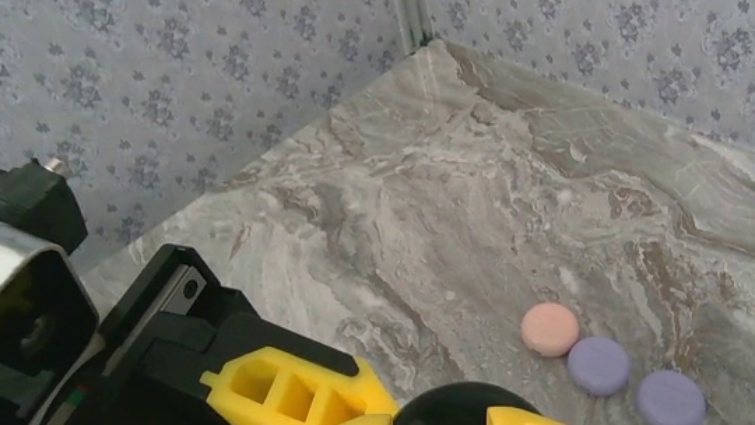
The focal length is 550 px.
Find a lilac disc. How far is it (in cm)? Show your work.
Location: (597, 361)
Endpoints: (568, 366), (629, 366)
Apparent span = 629 - 568 = 61 px
Real span ≈ 4.8 cm
Distance = focal length × real span / apparent span = 550 × 4.8 / 61 = 43.3 cm
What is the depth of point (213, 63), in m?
0.70
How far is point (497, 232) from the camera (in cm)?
57.5
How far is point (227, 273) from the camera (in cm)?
60.0
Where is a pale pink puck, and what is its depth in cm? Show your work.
Location: (551, 330)
Endpoints: (524, 316), (575, 342)
Apparent span = √((575 - 524)² + (342 - 316)²) = 57 px
Real span ≈ 4.8 cm
Distance = focal length × real span / apparent span = 550 × 4.8 / 57 = 46.3 cm
